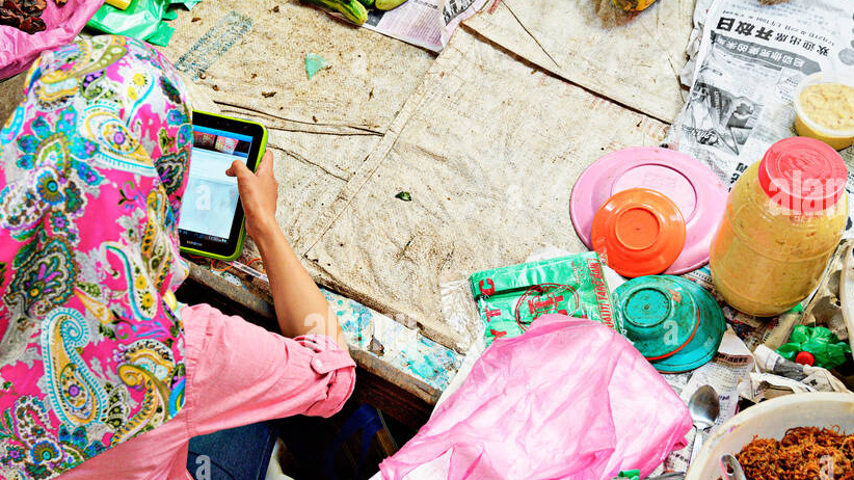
The plastic container with yellow paste seen at [780, 227] measures 124 millimeters across.
Tip to tip, the plastic container with yellow paste seen at [780, 227] measures about 197 millimeters.
The range from the camera to the pink plastic bag seen at [539, 436] is 1062 millimeters.
